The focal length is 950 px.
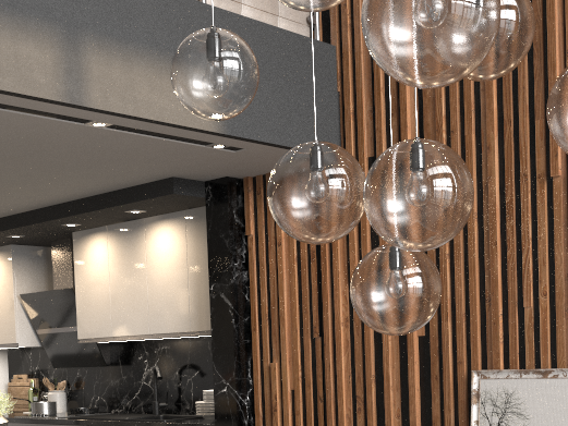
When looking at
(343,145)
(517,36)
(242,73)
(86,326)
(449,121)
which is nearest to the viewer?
(242,73)

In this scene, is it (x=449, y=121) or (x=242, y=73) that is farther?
(x=449, y=121)

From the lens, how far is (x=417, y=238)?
2033 millimetres

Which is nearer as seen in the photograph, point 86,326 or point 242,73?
point 242,73

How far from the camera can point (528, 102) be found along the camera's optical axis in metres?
4.68

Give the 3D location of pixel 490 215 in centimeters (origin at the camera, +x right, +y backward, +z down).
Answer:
(100, -472, 1)

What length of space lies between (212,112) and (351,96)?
134 inches

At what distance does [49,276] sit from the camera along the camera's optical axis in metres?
8.12

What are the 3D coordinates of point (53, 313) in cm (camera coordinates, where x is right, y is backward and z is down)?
(-182, -760, 79)

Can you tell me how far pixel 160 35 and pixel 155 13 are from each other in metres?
0.09

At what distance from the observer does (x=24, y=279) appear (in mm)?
7943

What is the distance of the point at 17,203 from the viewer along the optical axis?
6576 millimetres

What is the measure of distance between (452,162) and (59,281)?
6.13m

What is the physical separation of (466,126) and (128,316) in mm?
3000

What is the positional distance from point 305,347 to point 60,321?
2824mm

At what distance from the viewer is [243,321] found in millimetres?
5821

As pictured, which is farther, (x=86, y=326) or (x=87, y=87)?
(x=86, y=326)

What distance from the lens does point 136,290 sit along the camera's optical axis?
22.1 ft

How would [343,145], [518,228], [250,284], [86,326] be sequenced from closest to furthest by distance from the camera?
[518,228]
[343,145]
[250,284]
[86,326]

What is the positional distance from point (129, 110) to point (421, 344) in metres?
1.88

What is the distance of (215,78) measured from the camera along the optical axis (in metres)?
2.04

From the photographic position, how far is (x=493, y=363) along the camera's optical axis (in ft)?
15.2

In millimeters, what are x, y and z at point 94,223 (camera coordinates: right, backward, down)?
(-1346, -6936, 86)
